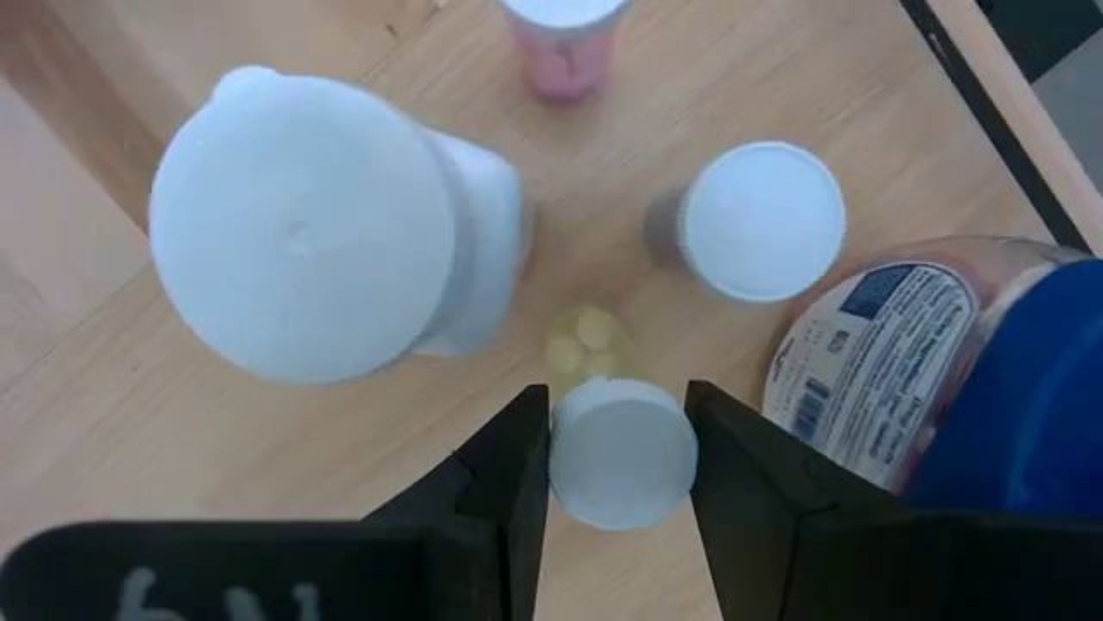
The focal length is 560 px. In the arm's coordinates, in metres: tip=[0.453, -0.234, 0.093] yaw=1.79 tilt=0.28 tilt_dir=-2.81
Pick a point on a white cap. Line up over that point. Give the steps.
White cap: at (623, 468)
Going straight down, the gripper lands at: (613, 409)
Offset right in the image ≈ 0.001 m
Offset up in the image ≈ -0.005 m
Image right, in the arm's axes = (cos(yaw), sin(yaw)) = (cos(1.79), sin(1.79)) = (-0.217, 0.976)
Image up, in the arm's axes = (-sin(yaw), cos(yaw)) = (-0.976, -0.217)
Move = offset right · image right + offset up · image up = 0.001 · (-0.217, 0.976) + (-0.005) · (-0.976, -0.217) = (0.005, 0.002) m
New position = tip + move = (0.453, -0.234) + (0.005, 0.002) = (0.458, -0.232) m
Length of the move = √(0.005² + 0.002²) = 0.005 m
Lined up to begin with (within 0.02 m)? 0.005 < 0.02, so yes
